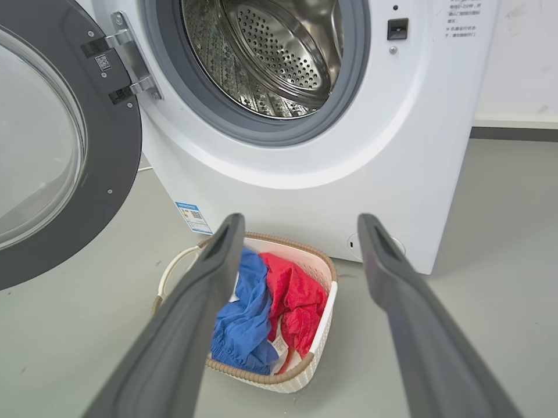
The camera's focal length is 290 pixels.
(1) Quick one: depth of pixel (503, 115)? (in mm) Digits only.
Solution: 819
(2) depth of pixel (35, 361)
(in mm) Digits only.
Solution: 657
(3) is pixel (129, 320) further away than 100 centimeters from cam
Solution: No.
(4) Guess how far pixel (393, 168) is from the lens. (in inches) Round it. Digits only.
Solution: 17
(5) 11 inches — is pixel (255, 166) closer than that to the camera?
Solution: No.
